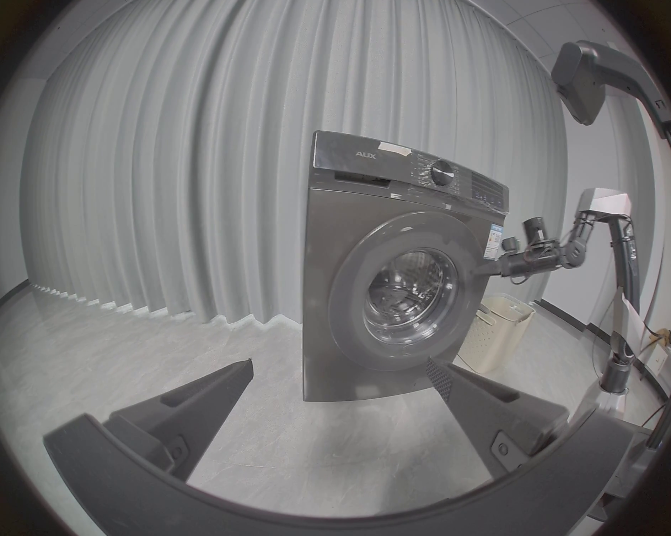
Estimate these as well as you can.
closer one? pixel (331, 305) / pixel (266, 138)
Answer: Pixel (331, 305).
How far is pixel (331, 305) away from pixel (247, 134)?
Answer: 33.2 inches.
Give the depth of pixel (202, 356) relative to the camera.
Answer: 27.9 inches.
Camera-to-pixel (296, 337) range?
Answer: 37.5 inches.
